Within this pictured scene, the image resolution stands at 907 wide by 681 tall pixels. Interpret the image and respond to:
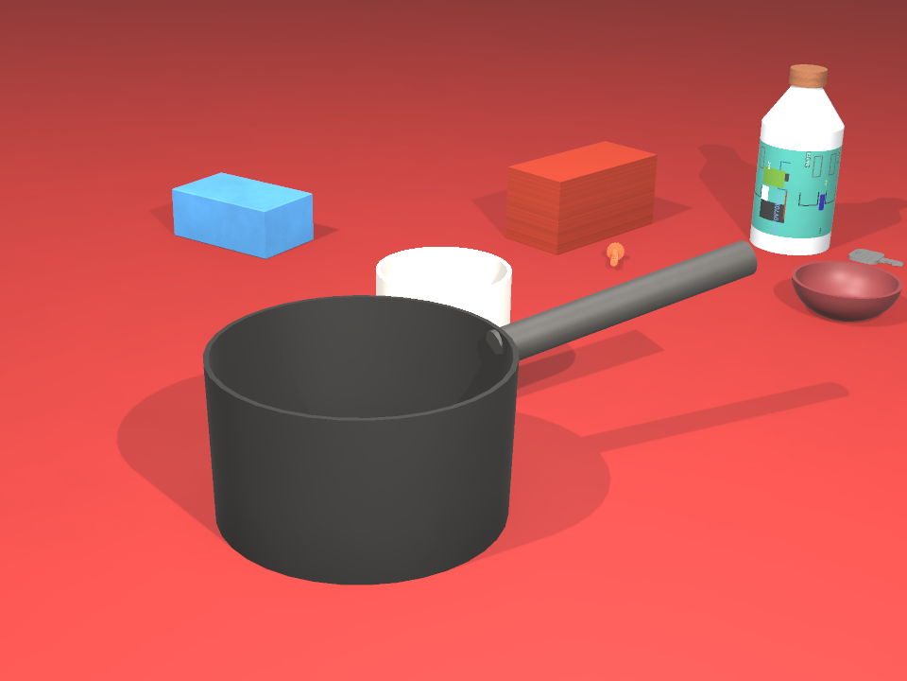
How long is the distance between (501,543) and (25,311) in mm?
472

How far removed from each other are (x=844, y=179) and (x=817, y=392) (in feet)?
1.728

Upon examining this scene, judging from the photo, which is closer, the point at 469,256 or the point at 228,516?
the point at 228,516

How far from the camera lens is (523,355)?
831 mm

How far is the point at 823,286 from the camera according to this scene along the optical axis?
114.5 cm

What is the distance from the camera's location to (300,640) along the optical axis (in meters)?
0.710

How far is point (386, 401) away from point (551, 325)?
0.122m

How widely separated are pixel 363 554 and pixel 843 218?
0.746m

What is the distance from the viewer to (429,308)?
34.08 inches

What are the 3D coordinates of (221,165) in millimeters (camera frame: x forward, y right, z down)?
(1457, -229, -172)

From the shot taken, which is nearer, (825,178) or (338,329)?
(338,329)

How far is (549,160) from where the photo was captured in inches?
49.84

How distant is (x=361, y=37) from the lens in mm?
2057

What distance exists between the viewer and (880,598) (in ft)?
2.477

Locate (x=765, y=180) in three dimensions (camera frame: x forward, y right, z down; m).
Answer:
(1.235, 0.262, -0.134)

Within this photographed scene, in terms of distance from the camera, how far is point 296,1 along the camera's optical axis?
2.307 meters

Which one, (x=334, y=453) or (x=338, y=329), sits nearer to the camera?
(x=334, y=453)

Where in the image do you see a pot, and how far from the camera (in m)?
(391, 466), 0.731 m

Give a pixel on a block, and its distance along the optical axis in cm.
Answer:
[580, 197], 123.1 cm
